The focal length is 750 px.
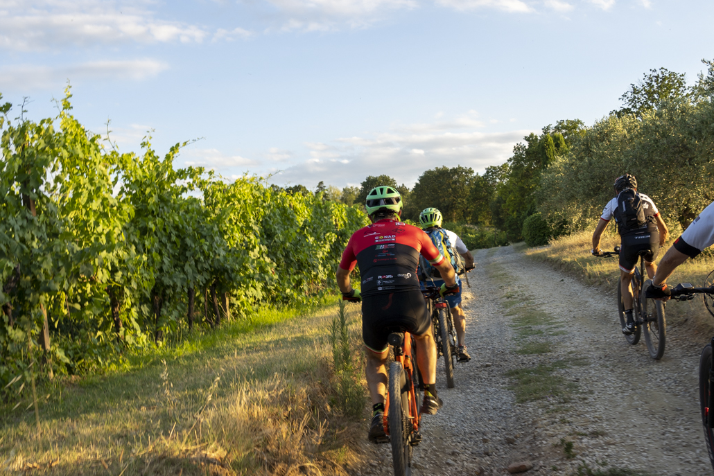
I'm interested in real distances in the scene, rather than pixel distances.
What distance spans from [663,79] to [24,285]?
5311 cm

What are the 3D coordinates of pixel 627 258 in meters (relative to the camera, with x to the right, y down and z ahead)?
(3.52, 0.31, 9.94)

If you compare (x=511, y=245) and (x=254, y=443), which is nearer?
(x=254, y=443)

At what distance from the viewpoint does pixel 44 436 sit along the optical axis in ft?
20.1

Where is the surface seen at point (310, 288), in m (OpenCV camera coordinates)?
(-1.44, 1.61, 22.90)

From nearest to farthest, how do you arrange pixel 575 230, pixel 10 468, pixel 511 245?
pixel 10 468 → pixel 575 230 → pixel 511 245

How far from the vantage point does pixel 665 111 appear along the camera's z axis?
24.0 metres

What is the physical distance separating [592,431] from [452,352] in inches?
132

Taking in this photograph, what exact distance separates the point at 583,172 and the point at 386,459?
1137 inches

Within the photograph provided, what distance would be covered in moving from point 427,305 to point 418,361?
0.48 meters

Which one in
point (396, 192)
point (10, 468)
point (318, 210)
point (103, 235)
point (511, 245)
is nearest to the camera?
point (10, 468)

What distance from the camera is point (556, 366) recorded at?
9291 millimetres

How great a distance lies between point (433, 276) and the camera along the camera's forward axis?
928cm

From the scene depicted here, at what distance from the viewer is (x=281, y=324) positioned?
1546 cm

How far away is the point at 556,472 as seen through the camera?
5.44 meters

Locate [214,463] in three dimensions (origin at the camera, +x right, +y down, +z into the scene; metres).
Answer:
(-0.96, 1.51, 4.82)

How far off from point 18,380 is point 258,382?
8.80 feet

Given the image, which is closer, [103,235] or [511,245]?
[103,235]

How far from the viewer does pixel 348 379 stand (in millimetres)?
7734

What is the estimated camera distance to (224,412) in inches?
235

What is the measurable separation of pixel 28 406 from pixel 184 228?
19.5ft

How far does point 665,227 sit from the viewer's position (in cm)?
898

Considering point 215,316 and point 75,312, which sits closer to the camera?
point 75,312
